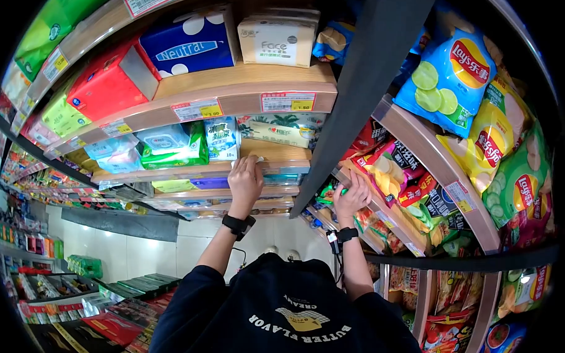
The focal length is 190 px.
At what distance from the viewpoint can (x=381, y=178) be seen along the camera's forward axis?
0.41 metres

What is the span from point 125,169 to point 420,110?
665 mm

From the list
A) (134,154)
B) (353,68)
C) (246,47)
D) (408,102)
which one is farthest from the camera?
(134,154)

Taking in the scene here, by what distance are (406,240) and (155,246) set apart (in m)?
1.64

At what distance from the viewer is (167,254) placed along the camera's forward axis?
1.21 metres

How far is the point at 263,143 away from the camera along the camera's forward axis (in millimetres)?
482

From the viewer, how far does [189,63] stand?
0.758ft

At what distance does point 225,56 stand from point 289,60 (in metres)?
0.09

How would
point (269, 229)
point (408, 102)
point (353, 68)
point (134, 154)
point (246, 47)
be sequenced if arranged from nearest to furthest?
point (353, 68)
point (408, 102)
point (246, 47)
point (134, 154)
point (269, 229)

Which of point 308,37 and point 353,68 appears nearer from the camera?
point 353,68

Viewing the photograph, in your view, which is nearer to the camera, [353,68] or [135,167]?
[353,68]

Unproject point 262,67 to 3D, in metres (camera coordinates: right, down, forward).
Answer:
(-0.028, -0.160, 0.247)

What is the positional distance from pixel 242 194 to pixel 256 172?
0.200 feet

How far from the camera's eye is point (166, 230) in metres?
1.27

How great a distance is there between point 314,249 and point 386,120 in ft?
4.04

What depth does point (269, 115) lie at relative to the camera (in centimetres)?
39.0

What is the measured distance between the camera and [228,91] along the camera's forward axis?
8.74 inches

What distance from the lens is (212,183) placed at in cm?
61.6

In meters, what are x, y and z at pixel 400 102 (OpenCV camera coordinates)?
(0.156, -0.098, 0.202)

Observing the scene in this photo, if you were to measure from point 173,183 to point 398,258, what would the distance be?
0.79 m

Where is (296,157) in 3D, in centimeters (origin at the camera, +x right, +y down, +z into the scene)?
(3.4, -4.6, 47.0)

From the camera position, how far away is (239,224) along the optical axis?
0.39 metres

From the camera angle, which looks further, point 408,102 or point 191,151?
point 191,151
